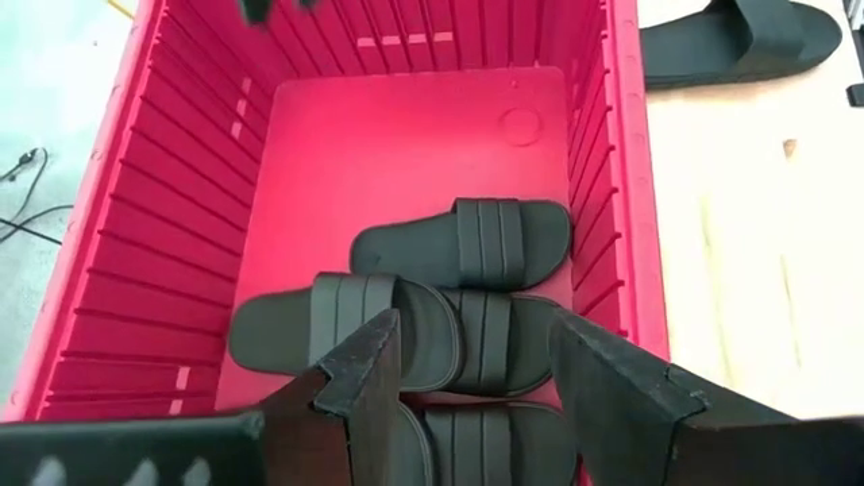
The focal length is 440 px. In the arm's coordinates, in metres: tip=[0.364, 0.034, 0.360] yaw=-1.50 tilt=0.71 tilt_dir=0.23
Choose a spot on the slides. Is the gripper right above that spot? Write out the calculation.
Slides: pixel (473, 388)
Where the gripper would land: (492, 383)
Gap right in the image ≈ -0.017 m
Gap up in the image ≈ -0.004 m
Image right, in the arm's axes = (cos(yaw), sin(yaw)) = (cos(-1.50), sin(-1.50)) = (0.071, -0.997)
Image up, in the arm's axes = (-sin(yaw), cos(yaw)) = (0.997, 0.071)
Move = gap right × image right + gap up × image up = -0.017 × (0.071, -0.997) + (-0.004) × (0.997, 0.071) = (-0.005, 0.017) m
Goal = tip + move = (0.364, 0.034) + (-0.005, 0.017) = (0.359, 0.051) m
Length of the move = √((-0.005)² + 0.017²) = 0.018 m
Lined up (within 0.02 m)? 0.018 < 0.02, so yes
